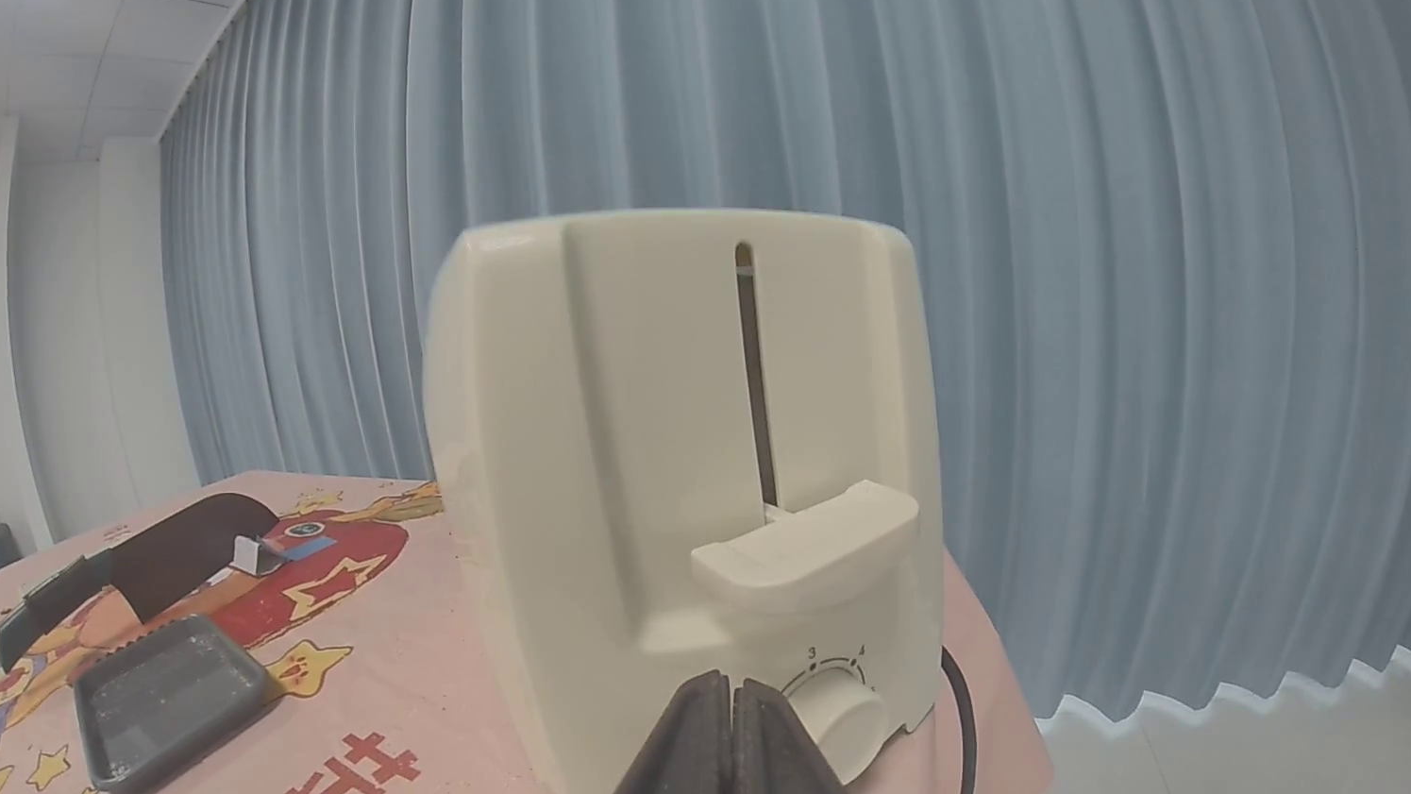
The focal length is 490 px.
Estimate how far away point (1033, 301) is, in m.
0.755
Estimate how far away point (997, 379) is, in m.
0.808
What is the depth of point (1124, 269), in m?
0.680
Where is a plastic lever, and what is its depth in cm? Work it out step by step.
Location: (804, 557)
Opposite edges: (795, 512), (829, 605)
Apparent size = sqrt((829 - 795)^2 + (605 - 512)^2) = 99 px
Physical size ≈ 2.1 cm
Distance = focal length * physical size / apparent size = 490 * 2.1 / 99 = 10.4 cm
